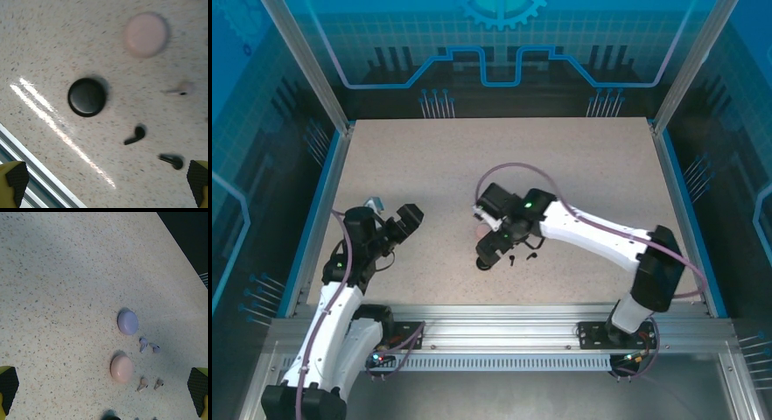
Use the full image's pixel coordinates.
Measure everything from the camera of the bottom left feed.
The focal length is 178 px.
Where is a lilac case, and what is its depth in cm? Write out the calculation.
Position in the image: (127, 322)
Opposite edges: (127, 308), (127, 335)
Size in the image = 335 - 308 = 27 px
Real size ≈ 5.1 cm
Distance = focal length × real size / size in the image = 178 × 5.1 / 27 = 33.6 cm
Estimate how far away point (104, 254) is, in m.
0.350
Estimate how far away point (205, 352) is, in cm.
66.1
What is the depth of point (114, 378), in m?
0.304
